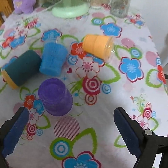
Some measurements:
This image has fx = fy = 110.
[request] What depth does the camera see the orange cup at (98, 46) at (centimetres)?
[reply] The camera is separated from the orange cup at (98, 46) by 27.7 centimeters.
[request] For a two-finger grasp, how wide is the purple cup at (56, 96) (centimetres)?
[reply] The span of the purple cup at (56, 96) from edge to edge is 5.2 centimeters.
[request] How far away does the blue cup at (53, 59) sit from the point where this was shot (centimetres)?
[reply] The depth of the blue cup at (53, 59) is 26.7 centimeters.
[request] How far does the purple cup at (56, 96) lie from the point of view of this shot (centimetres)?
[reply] The picture puts the purple cup at (56, 96) at a depth of 19.7 centimeters.
